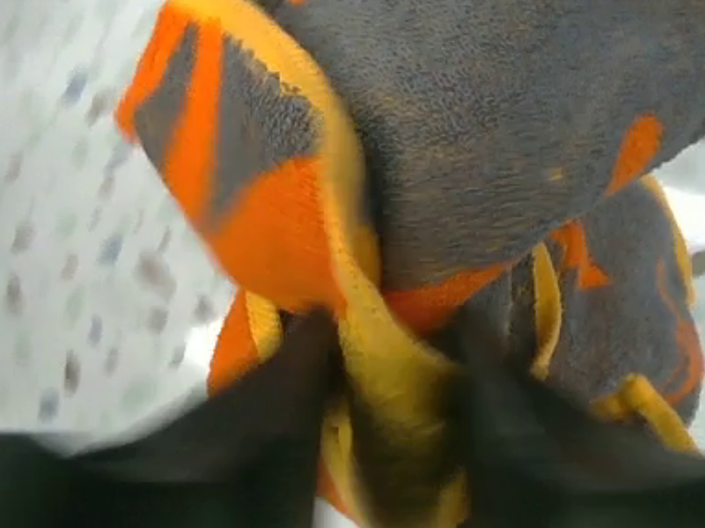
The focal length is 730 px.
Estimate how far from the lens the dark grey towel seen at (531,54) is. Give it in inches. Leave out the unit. 4.3
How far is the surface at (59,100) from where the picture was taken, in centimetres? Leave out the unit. 45.1
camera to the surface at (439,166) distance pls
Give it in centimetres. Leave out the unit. 11.0
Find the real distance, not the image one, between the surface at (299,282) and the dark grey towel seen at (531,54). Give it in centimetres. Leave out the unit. 5.2
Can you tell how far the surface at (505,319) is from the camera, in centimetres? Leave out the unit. 13.4
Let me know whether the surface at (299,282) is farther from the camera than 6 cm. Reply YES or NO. YES
